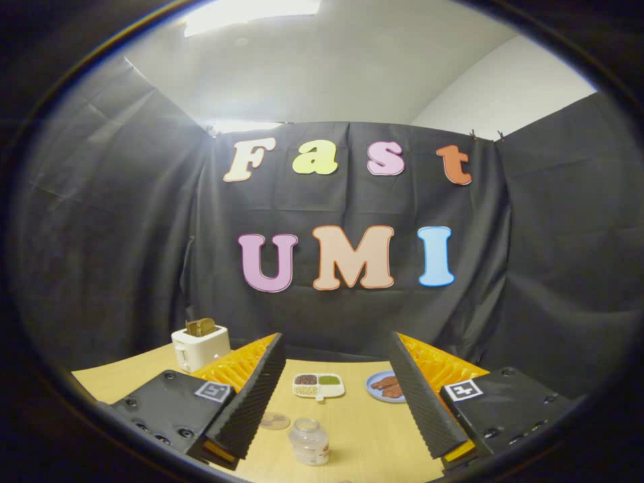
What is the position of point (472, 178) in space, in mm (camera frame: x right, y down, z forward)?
(753, -385, 887)

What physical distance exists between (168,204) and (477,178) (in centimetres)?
164.4

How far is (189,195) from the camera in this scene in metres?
1.138

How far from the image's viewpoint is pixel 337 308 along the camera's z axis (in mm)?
886

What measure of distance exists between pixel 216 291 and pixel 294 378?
0.674 m

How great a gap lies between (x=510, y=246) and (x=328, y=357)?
1018mm

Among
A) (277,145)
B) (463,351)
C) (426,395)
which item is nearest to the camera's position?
(426,395)

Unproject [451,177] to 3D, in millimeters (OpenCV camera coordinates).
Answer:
(632, -376, 913)

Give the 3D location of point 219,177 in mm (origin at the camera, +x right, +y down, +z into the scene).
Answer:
(-614, -433, 1152)

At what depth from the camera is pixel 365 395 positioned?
0.466 metres

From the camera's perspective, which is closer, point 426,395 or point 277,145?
point 426,395

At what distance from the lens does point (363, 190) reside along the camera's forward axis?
985 millimetres

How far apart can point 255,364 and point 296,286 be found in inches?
33.95

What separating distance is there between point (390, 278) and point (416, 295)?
14.1 cm

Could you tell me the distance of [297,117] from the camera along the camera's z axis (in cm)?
127.6

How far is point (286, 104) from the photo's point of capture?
115.8 cm

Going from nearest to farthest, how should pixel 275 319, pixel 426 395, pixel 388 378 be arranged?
1. pixel 426 395
2. pixel 388 378
3. pixel 275 319

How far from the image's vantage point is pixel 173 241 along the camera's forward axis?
1027 millimetres

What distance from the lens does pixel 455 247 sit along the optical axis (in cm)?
81.8

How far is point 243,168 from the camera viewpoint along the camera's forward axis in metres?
1.150

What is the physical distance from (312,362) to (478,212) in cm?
101.6

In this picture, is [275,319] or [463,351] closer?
[463,351]

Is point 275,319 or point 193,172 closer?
point 275,319
